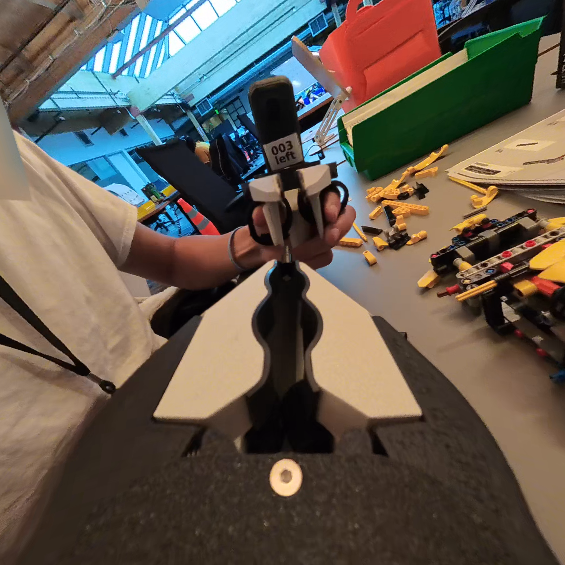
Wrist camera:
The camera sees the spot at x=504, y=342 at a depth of 0.170 m.
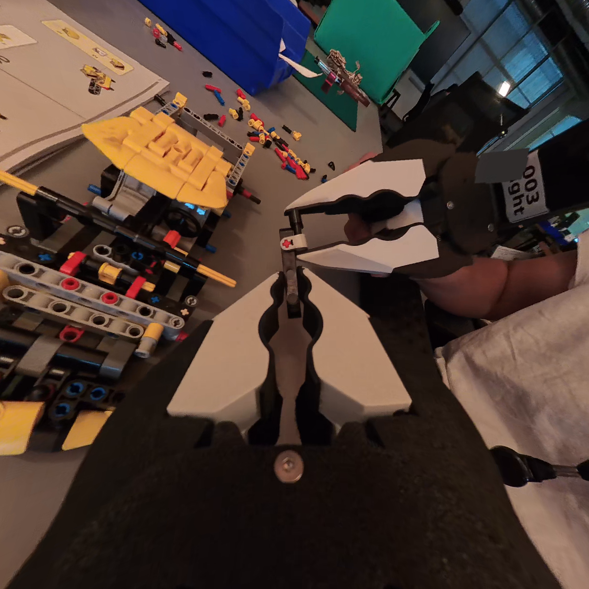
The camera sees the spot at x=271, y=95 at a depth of 0.454 m.
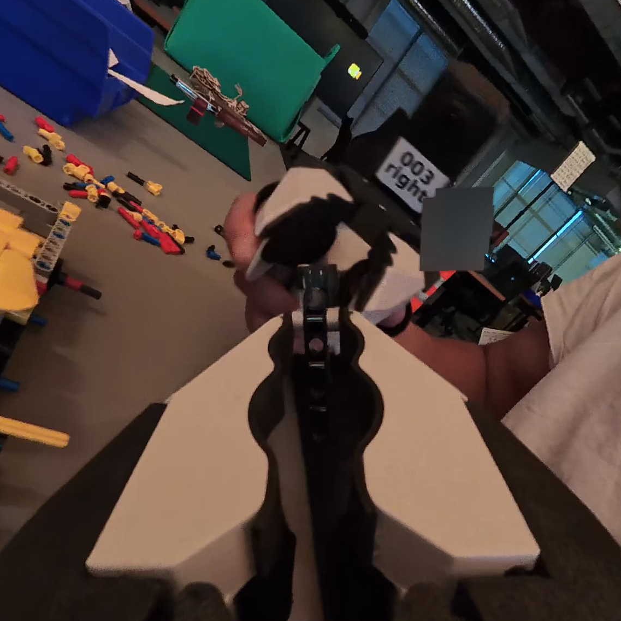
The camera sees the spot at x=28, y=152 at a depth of 0.357 m.
